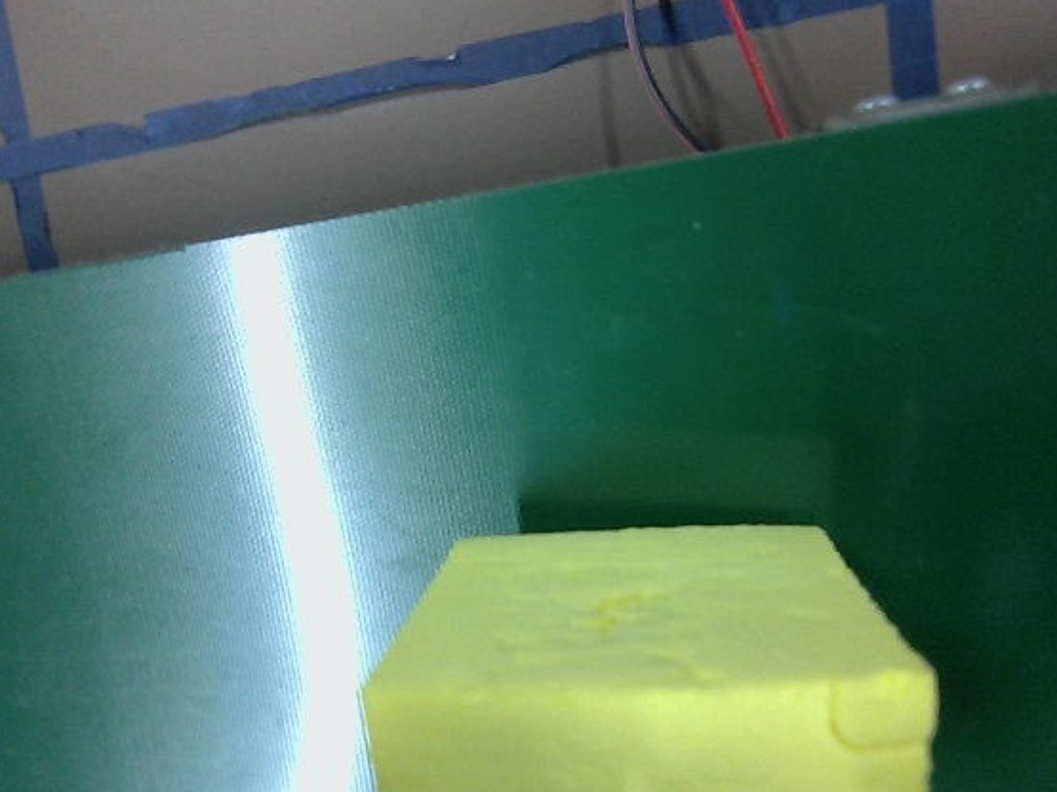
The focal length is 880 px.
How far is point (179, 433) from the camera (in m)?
0.175
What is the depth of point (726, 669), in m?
0.102
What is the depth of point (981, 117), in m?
0.137
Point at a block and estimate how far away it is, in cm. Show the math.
Pixel: (688, 709)
Opposite edges: (366, 708), (936, 708)
Size in pixels = 936 − 366 = 570 px
Real size ≈ 6.5 cm
Depth = focal length × real size / size in pixels = 880 × 6.5 / 570 = 10.0 cm
